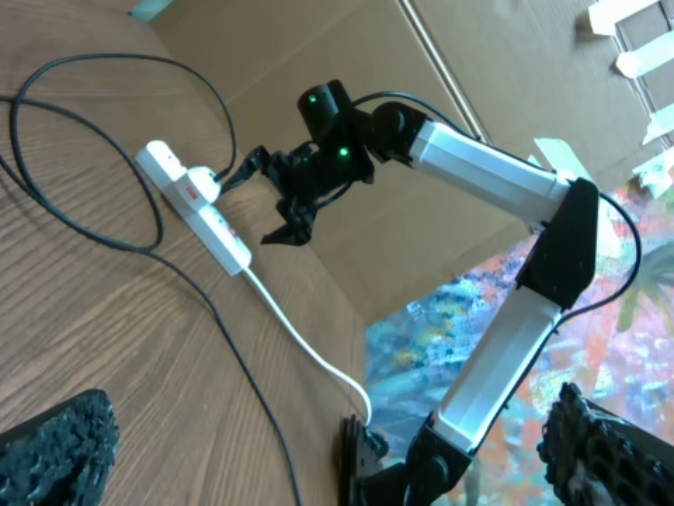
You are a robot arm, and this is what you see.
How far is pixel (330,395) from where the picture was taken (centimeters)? roughly 70.6 centimeters
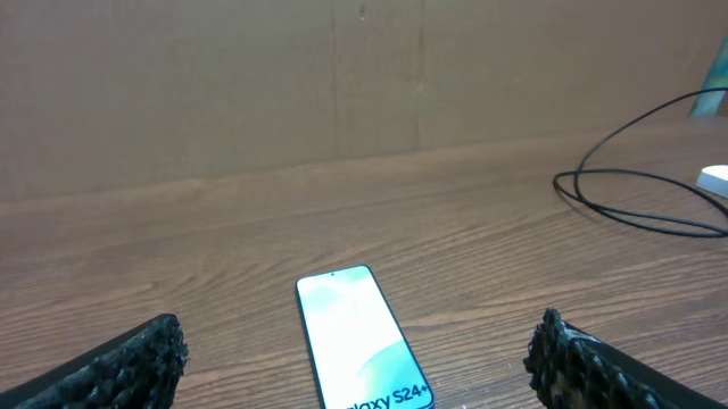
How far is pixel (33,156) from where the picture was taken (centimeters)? roughly 49.6 centimeters
